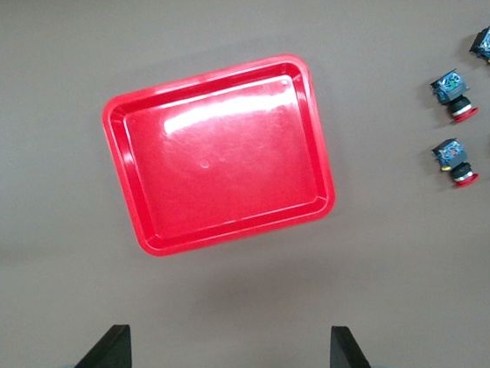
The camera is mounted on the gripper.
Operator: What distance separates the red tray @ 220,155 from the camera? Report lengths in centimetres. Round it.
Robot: 56 centimetres
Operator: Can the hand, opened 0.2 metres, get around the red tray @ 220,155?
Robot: no
